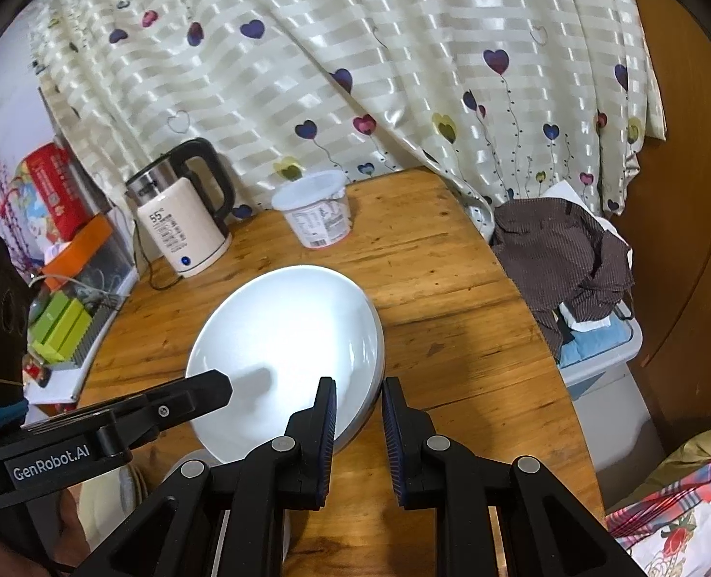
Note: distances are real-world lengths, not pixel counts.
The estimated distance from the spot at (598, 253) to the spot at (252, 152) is 77 cm.
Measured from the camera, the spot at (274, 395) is 16 cm away.
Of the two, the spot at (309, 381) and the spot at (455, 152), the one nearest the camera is the spot at (309, 381).
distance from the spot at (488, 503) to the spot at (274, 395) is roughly 13 cm
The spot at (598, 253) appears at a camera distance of 46 cm.
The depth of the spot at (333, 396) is 11 cm.
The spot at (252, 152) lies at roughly 57 cm from the camera.
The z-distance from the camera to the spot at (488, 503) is 6 cm.
